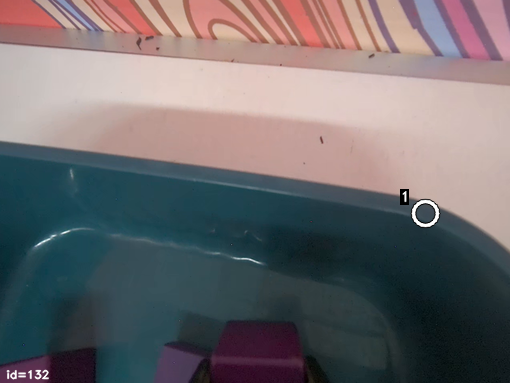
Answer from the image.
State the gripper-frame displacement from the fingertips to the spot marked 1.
Go 49 mm right, 55 mm up and 8 mm forward.
